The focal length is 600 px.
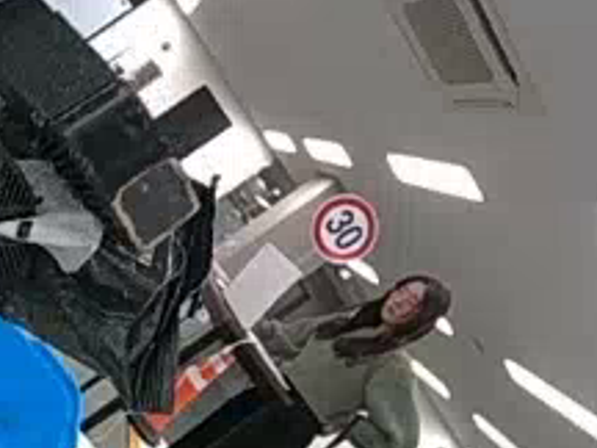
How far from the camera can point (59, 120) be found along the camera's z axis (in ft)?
0.497

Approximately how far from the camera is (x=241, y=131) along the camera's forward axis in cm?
734.6

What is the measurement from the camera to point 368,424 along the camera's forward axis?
230.4 centimetres

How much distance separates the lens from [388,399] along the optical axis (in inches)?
90.34

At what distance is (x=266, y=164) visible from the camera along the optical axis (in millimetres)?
7492
